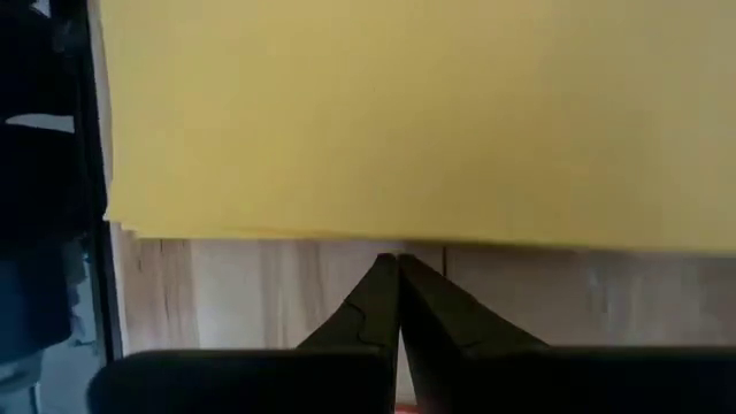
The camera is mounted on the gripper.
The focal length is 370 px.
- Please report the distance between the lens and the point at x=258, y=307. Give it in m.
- About 0.128 meters
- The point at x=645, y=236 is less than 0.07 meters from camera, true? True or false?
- False
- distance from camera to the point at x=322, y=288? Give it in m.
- About 0.117 meters
